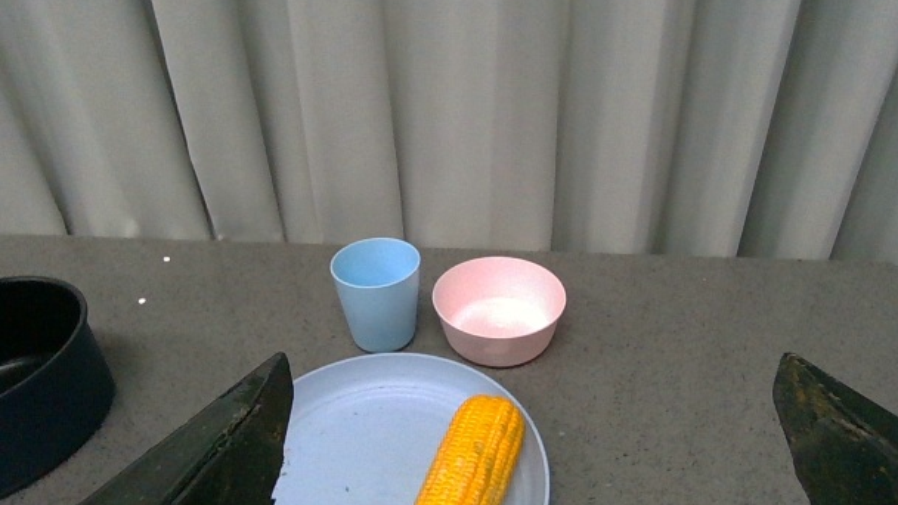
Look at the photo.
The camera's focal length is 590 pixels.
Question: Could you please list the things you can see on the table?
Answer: Blue cup, pink bowl, plate, corn, dark pot

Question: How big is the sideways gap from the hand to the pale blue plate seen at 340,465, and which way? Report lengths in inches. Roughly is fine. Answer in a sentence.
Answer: It comes to 4 inches to the left.

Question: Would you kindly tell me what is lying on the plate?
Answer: A piece of yellow corn is lying on the plate.

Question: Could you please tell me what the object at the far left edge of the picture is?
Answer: It is a dark, round, open container that looks like a pot.

